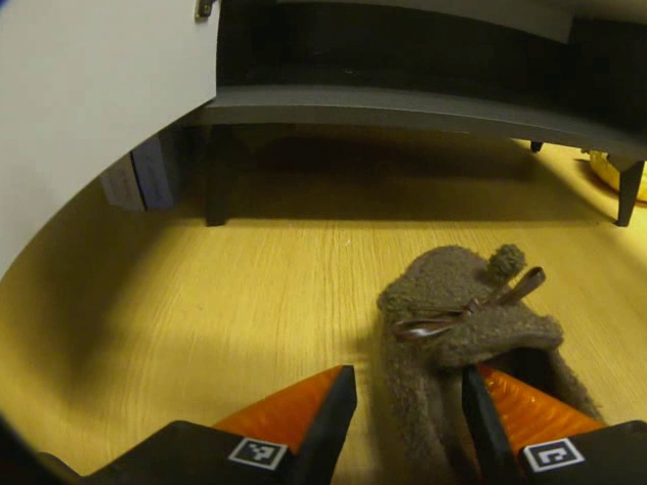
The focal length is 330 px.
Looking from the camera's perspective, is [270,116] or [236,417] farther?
[270,116]

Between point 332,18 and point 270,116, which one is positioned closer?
point 270,116

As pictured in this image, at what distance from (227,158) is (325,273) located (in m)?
0.141

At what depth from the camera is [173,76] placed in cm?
15.5

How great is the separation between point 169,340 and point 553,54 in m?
0.656

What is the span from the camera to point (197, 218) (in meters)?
0.313

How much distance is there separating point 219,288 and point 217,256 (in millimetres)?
39

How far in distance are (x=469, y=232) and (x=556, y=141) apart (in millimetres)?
126

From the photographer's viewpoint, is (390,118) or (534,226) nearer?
(390,118)

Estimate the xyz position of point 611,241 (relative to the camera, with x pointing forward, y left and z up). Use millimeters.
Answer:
(259, -314, -6)

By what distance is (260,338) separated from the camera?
0.664ft

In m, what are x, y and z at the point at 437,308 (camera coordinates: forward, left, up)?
(0.146, -0.053, -0.037)

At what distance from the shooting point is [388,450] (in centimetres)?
13.6

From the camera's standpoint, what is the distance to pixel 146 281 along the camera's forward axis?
24.3 cm

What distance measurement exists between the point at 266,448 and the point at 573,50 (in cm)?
62.8

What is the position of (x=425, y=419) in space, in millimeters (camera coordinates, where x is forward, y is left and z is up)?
(118, -38, -88)

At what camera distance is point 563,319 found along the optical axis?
0.627ft

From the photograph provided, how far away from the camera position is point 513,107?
9.41 inches

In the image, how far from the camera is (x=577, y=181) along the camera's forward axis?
37.4 cm

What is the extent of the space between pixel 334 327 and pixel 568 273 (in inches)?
8.32

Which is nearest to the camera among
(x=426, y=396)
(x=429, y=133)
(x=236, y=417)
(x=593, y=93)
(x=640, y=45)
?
(x=236, y=417)

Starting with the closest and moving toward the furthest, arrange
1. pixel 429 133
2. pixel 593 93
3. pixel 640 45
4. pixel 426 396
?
pixel 426 396
pixel 640 45
pixel 593 93
pixel 429 133

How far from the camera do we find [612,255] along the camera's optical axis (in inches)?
9.50
